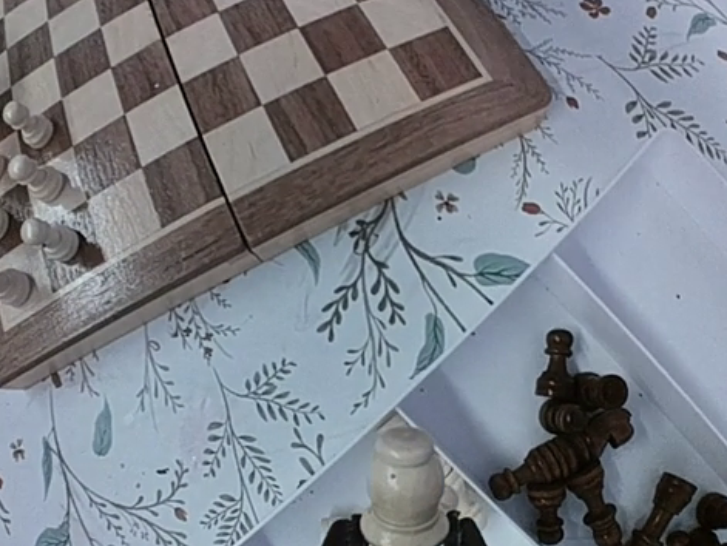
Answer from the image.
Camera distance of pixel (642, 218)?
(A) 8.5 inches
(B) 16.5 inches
A
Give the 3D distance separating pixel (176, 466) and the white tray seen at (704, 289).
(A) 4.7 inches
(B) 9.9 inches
B
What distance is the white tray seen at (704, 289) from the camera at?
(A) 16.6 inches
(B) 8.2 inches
B
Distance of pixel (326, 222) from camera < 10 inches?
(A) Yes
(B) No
A
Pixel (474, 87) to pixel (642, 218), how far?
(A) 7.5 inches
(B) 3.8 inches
B
